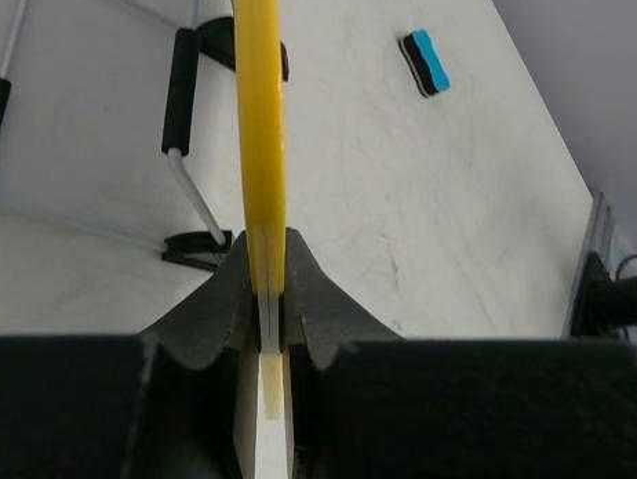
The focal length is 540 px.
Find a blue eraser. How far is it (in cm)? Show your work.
Pixel: (417, 46)
Edges: (411, 33), (438, 93)
Span in the image = √((438 − 411)² + (93 − 33)²) = 66 px
Real span ≈ 7.0 cm
Distance = focal length × real span ÷ span in the image = 540 × 7.0 ÷ 66 = 57.3 cm
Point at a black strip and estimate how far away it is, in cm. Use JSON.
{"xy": [186, 44], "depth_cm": 21.2}
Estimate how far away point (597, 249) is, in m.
0.838
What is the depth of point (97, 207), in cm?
27.8
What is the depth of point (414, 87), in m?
0.575
